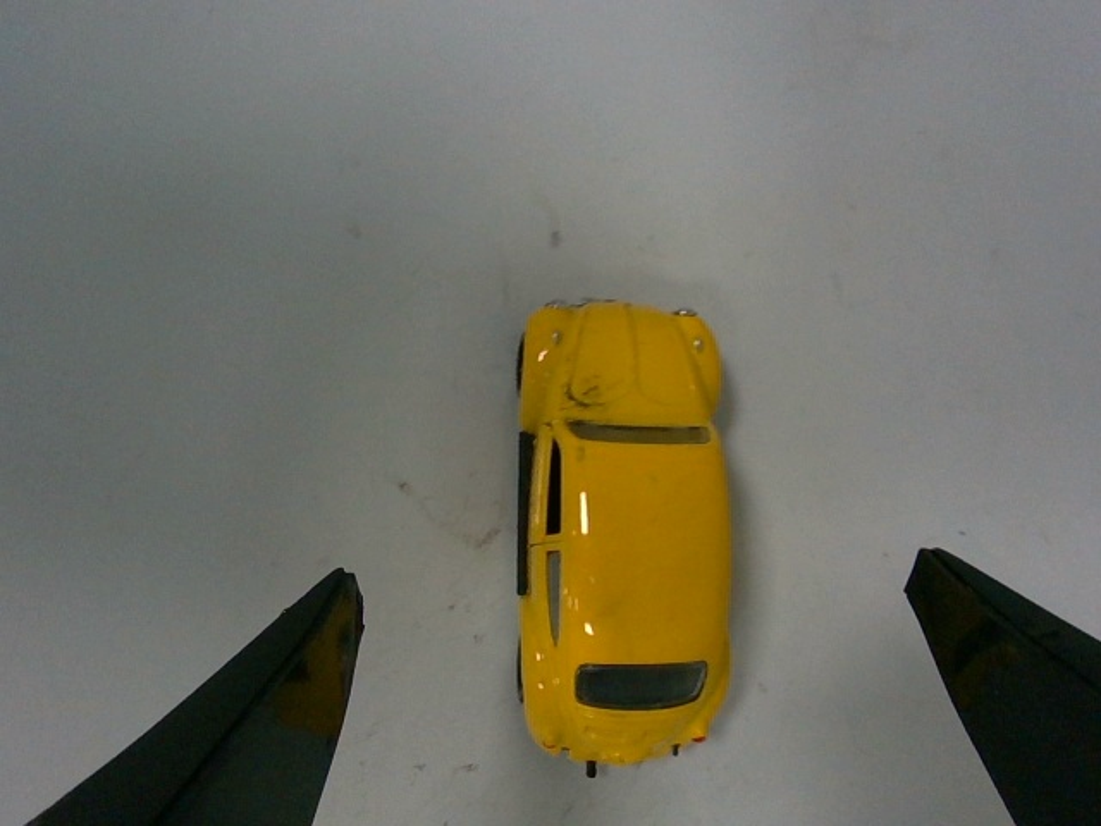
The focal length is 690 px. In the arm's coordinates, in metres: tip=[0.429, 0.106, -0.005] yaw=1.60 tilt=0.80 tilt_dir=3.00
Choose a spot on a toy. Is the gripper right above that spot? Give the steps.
Toy: pixel (625, 506)
Going straight down, the gripper lands at: (560, 581)
Offset right in the picture ≈ 0.012 m
Offset up in the picture ≈ 0.014 m
Picture right, in the arm's axes = (cos(yaw), sin(yaw)) = (cos(1.60), sin(1.60)) = (-0.029, 1.000)
Picture up, in the arm's axes = (-sin(yaw), cos(yaw)) = (-1.000, -0.029)
Move = offset right × picture right + offset up × picture up = 0.012 × (-0.029, 1.000) + 0.014 × (-1.000, -0.029) = (-0.014, 0.012) m
Target = tip + move = (0.429, 0.106) + (-0.014, 0.012) = (0.415, 0.118) m
Length of the move = √((-0.014)² + 0.012²) = 0.018 m
Lined up (within 0.02 m)? 0.018 < 0.02, so yes
